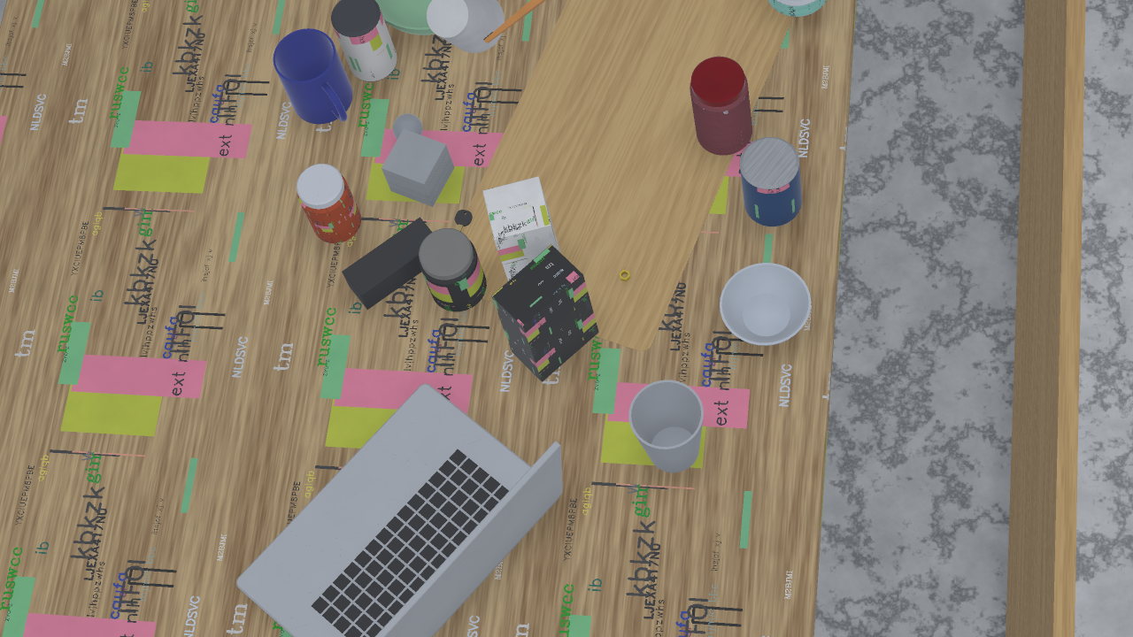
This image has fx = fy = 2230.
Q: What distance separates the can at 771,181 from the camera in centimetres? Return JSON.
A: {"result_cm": 276}
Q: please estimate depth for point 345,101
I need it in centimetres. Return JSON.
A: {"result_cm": 299}
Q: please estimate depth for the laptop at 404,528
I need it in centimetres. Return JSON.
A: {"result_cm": 273}
